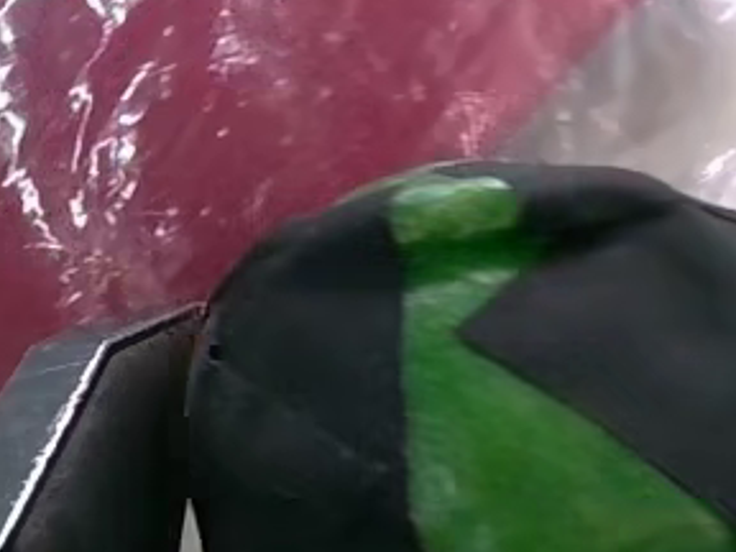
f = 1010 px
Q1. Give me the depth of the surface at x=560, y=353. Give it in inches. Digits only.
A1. 3.0

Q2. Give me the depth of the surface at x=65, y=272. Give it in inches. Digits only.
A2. 4.0

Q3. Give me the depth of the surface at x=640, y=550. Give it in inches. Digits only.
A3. 2.8

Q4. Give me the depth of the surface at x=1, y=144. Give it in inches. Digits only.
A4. 4.1

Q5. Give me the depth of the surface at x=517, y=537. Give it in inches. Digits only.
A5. 2.8

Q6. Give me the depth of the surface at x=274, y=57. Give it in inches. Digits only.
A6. 4.2

